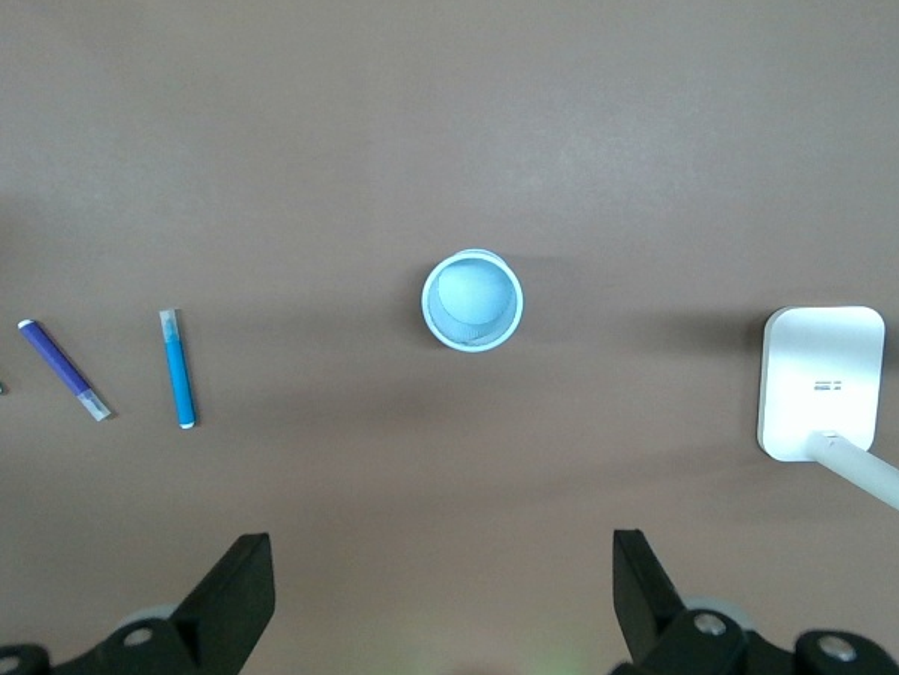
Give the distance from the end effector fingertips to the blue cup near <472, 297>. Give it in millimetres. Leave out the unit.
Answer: 444
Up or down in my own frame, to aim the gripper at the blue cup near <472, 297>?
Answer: up
